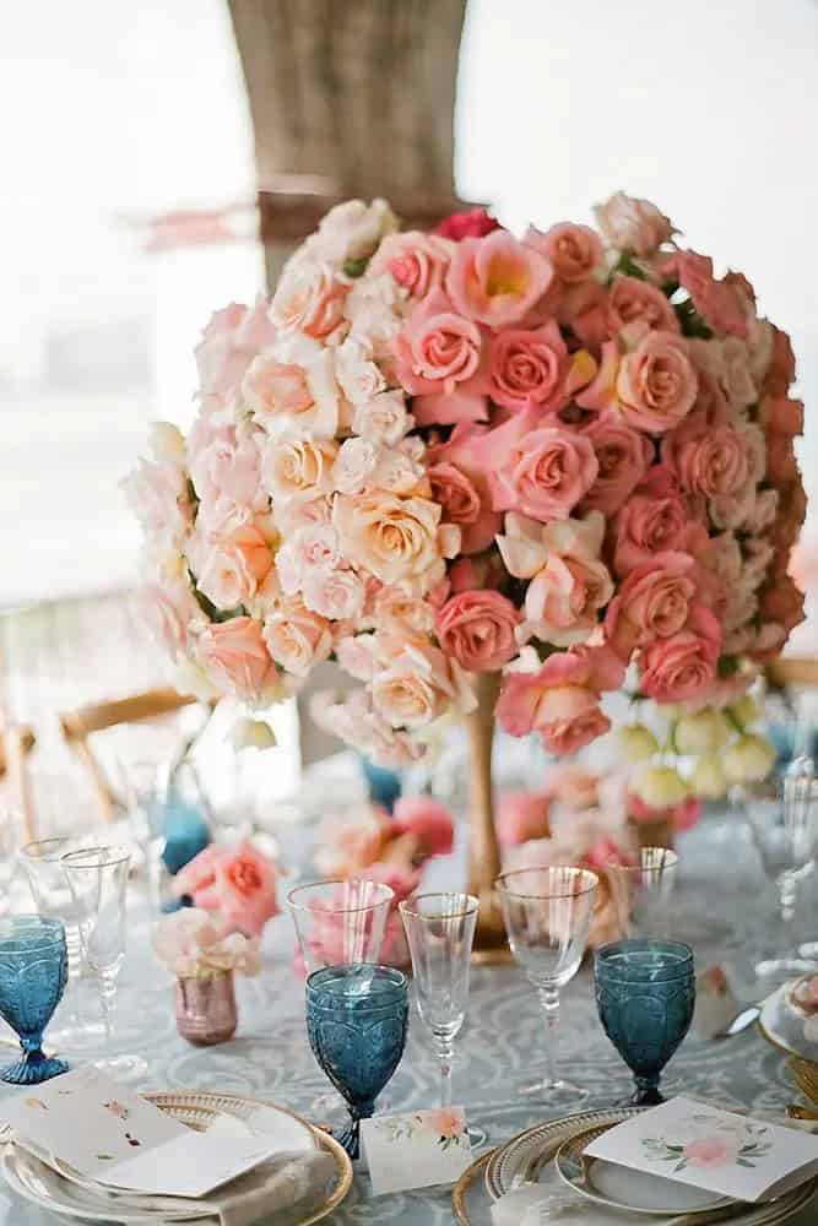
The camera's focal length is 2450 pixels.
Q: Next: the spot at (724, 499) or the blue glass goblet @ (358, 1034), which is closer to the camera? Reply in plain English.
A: Of the blue glass goblet @ (358, 1034) and the spot at (724, 499), the one nearer the lens is the blue glass goblet @ (358, 1034).
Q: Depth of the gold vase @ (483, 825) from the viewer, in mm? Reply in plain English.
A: The z-distance from the camera to the gold vase @ (483, 825) is 2386 mm.
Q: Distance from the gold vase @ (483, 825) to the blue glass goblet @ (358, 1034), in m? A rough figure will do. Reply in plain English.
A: The estimated distance from the gold vase @ (483, 825) to the blue glass goblet @ (358, 1034) is 0.56 m.
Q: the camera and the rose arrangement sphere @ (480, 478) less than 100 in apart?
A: yes
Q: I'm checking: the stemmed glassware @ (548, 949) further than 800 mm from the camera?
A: yes
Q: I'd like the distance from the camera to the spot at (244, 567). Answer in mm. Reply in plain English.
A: Along the camera's viewing axis, the spot at (244, 567) is 2151 mm out.
